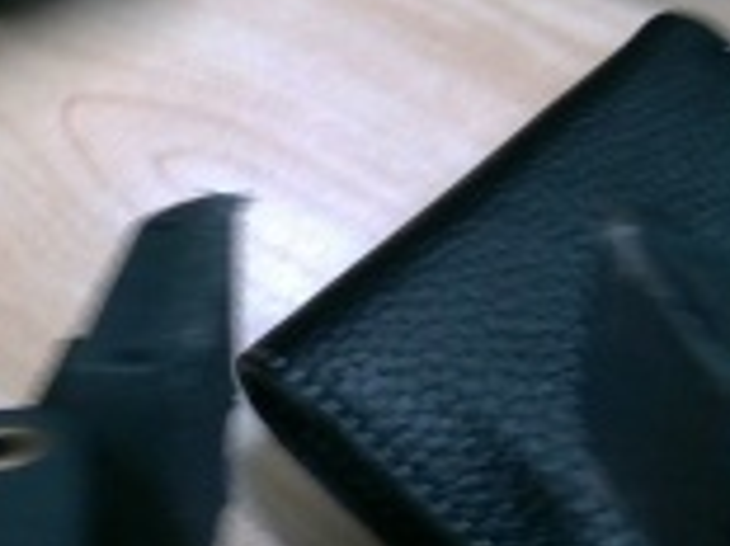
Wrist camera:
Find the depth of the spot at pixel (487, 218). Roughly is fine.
143mm.
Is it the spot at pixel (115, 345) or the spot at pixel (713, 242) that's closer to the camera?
The spot at pixel (115, 345).
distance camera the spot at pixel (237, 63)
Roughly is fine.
181mm.
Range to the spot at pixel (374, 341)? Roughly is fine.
131mm.
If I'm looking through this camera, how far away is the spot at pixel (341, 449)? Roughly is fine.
123mm.
